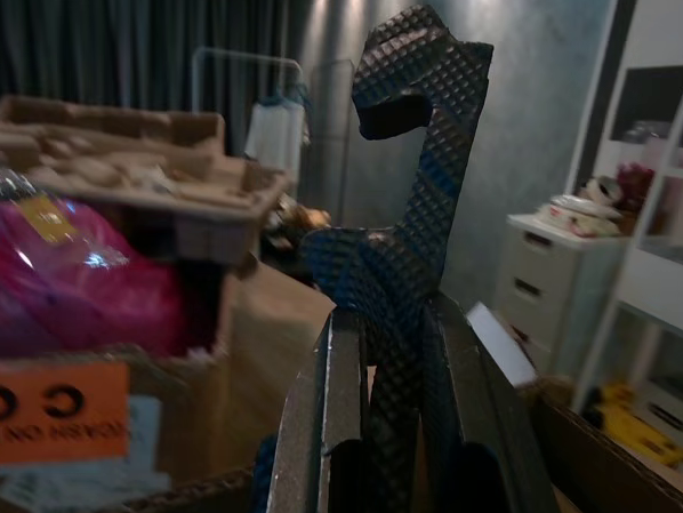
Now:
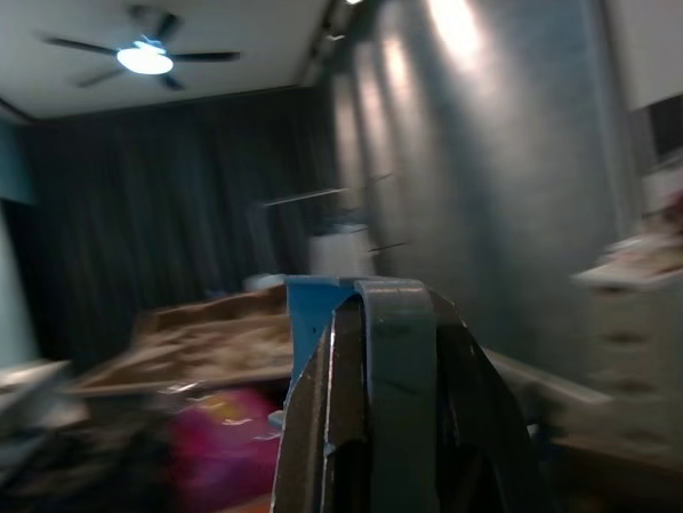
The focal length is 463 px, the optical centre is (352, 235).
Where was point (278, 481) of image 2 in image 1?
on the gripper
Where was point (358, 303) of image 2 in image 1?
on the gripper
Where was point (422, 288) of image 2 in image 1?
on the gripper
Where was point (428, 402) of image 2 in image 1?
on the gripper
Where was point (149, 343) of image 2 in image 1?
[0, 130]
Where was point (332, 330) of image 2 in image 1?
on the gripper
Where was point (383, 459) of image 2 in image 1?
on the gripper
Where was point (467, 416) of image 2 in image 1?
on the gripper
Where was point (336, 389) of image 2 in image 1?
on the gripper
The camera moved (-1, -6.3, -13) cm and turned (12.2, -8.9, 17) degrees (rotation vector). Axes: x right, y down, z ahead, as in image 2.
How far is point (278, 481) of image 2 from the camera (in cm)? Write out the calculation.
Same point in image 1: it moves with the camera, so can't triangulate
Estimated depth ≈ 6.5 cm
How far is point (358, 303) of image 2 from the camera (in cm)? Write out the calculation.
Same point in image 1: it moves with the camera, so can't triangulate
Estimated depth ≈ 9.1 cm
